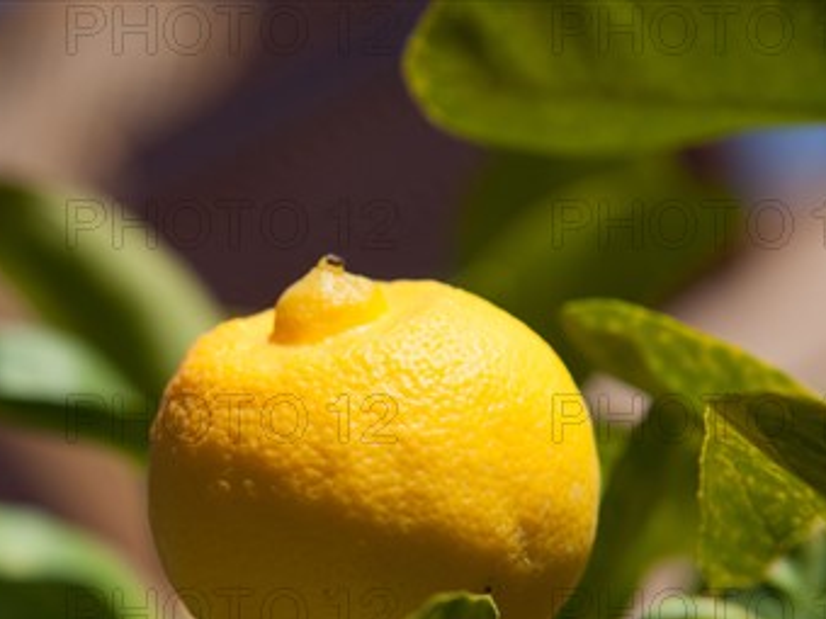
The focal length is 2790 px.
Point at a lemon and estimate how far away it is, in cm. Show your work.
Pixel: (368, 472)
Edges: (154, 520), (591, 428)
Apparent size = sqrt((591 - 154)**2 + (520 - 428)**2) = 447 px
Physical size ~ 6.3 cm
Depth = focal length * physical size / apparent size = 2790 * 6.3 / 447 = 39.3 cm
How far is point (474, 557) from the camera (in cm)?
39.2
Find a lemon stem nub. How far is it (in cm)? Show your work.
Pixel: (326, 304)
Edges: (273, 328), (377, 285)
Apparent size = sqrt((377 - 273)**2 + (328 - 285)**2) = 113 px
Physical size ~ 1.7 cm
Depth = focal length * physical size / apparent size = 2790 * 1.7 / 113 = 42.0 cm
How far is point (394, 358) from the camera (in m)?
0.399
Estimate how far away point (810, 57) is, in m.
0.453
